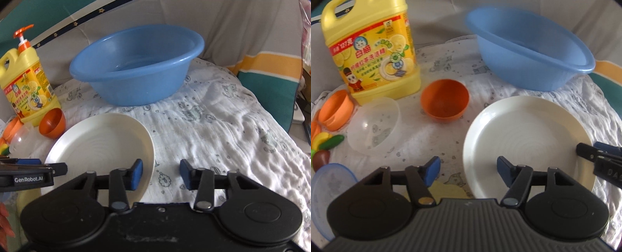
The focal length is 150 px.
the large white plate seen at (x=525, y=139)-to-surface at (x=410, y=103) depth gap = 4.2 centimetres
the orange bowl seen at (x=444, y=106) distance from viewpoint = 21.5 centimetres
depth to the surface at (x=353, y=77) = 17.8 centimetres
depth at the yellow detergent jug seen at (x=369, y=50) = 15.6 centimetres
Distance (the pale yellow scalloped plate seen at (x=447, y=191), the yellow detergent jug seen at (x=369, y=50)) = 22.2 centimetres
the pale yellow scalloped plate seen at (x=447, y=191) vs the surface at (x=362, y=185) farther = the pale yellow scalloped plate seen at (x=447, y=191)
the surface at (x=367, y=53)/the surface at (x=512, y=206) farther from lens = the surface at (x=367, y=53)
